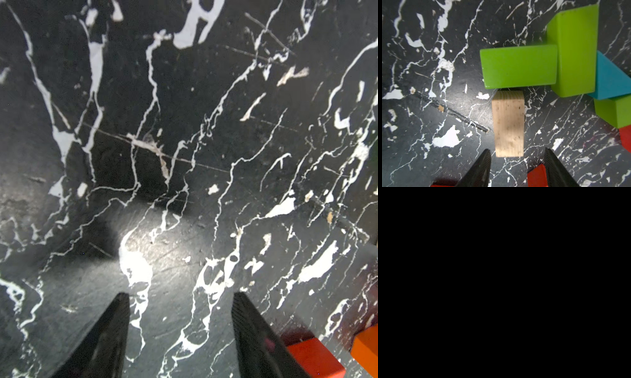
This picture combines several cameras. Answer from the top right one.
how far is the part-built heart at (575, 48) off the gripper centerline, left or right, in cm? right by 4.3 centimetres
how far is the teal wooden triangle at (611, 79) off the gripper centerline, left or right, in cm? right by 7.8 centimetres
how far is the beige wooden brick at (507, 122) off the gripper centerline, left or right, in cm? left by 1.1 centimetres
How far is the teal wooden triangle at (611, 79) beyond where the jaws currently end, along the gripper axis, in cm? 2.3 centimetres
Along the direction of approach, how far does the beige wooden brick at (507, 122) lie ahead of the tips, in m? 0.015 metres
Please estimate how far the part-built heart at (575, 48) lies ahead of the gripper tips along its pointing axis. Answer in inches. 1.0 inches
